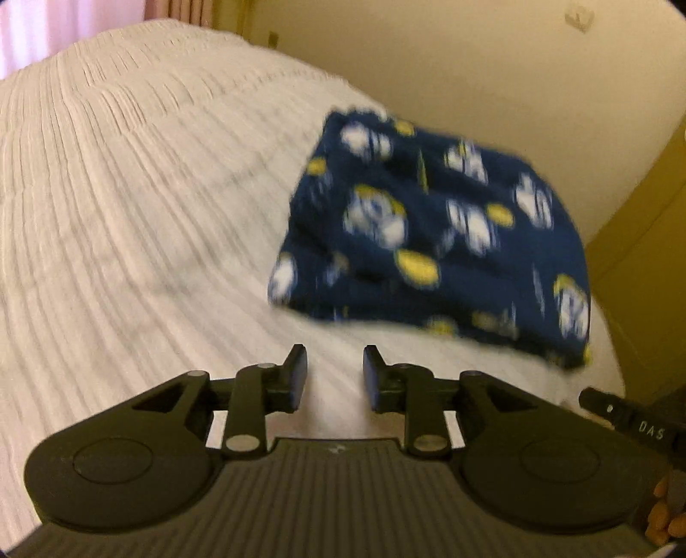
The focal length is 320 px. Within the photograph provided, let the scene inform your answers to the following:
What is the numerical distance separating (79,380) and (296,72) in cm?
58.8

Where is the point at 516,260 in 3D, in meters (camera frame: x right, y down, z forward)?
(0.147, -0.011, 0.233)

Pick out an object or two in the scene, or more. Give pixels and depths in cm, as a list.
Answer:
- white ribbed bedspread (129,215): 26.7 cm
- folded navy fleece garment (433,241): 21.5 cm

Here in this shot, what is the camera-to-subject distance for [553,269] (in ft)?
0.796

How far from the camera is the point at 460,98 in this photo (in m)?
1.024

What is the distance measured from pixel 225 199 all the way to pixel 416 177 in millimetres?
187

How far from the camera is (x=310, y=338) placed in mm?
224

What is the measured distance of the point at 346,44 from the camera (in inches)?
45.56

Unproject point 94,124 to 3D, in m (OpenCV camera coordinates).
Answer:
(-0.373, -0.230, 0.339)

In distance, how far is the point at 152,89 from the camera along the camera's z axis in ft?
1.348

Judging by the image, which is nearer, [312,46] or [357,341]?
[357,341]

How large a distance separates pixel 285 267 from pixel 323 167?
76mm

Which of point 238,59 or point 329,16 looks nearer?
point 238,59

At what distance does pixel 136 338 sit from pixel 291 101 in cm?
40.5

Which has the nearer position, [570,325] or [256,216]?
[570,325]

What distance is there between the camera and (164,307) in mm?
227

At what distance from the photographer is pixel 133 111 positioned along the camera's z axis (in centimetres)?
36.7

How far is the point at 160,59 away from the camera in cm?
49.9
